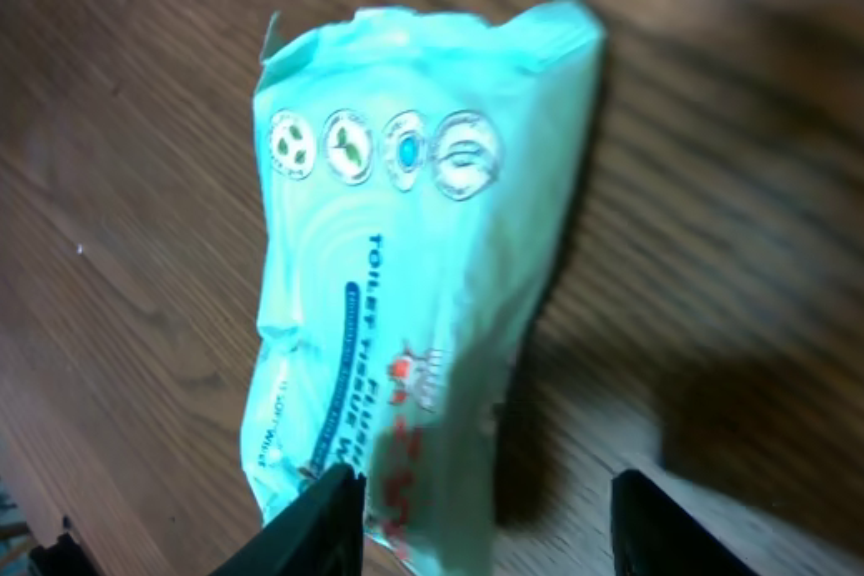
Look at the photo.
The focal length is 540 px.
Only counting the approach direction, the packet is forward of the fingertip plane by 0.6 in.
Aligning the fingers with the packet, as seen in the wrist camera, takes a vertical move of 1.3 in up.
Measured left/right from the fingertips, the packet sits 0.6 in left.
